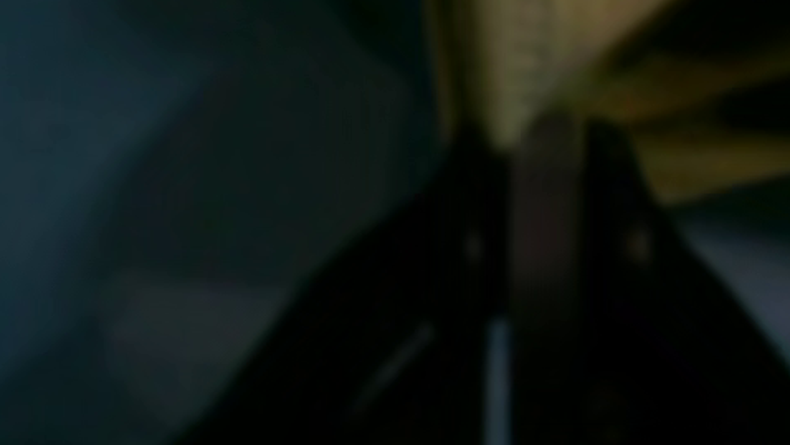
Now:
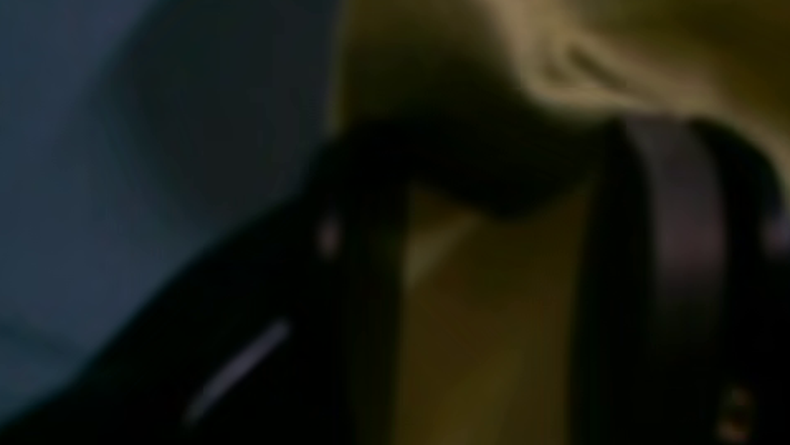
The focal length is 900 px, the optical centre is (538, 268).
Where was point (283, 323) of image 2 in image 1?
on the gripper
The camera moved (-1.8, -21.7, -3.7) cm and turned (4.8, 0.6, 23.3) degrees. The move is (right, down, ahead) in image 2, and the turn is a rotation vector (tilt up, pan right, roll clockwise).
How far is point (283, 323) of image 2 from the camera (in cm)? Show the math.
In image 1: it moves with the camera, so can't triangulate
Estimated depth ≈ 8.1 cm
